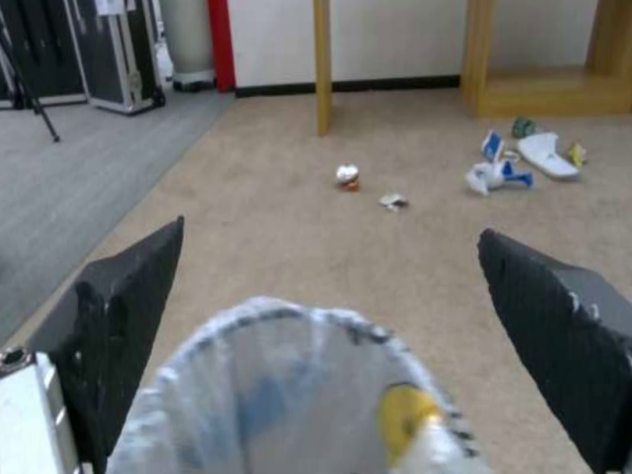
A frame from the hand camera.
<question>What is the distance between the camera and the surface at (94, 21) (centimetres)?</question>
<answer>approximately 198.0 cm</answer>
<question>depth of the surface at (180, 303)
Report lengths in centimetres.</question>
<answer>approximately 83.4 cm</answer>
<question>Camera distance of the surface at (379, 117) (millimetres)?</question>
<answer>approximately 1712 mm</answer>
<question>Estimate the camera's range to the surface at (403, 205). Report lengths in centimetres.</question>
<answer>approximately 109.5 cm</answer>
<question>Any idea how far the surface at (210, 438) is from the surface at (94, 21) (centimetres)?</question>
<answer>approximately 219.5 cm</answer>
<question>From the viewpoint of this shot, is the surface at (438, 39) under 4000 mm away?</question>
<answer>yes</answer>
